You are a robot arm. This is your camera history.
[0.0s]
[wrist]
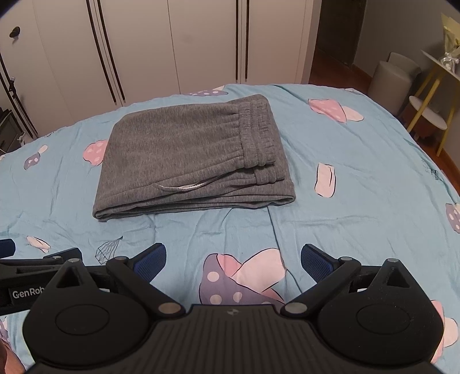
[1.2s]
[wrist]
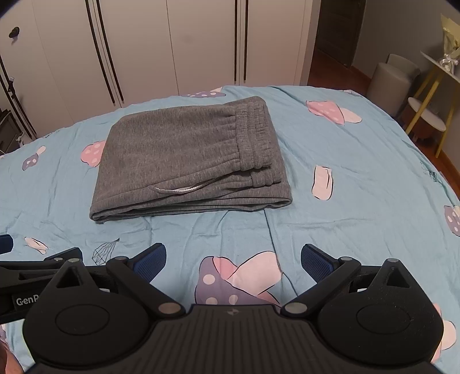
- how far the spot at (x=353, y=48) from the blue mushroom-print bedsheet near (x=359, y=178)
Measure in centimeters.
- 254.0 cm
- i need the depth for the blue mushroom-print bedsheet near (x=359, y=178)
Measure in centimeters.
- 35.6 cm
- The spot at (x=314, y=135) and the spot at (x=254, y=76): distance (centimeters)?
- 114.3 cm
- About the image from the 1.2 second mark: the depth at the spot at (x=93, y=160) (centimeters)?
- 40.3 cm
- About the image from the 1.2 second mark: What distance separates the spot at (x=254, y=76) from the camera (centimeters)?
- 133.1 cm
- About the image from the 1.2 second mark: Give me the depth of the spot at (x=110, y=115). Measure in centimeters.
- 52.0 cm
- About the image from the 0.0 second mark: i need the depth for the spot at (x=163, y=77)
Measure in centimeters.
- 115.1 cm
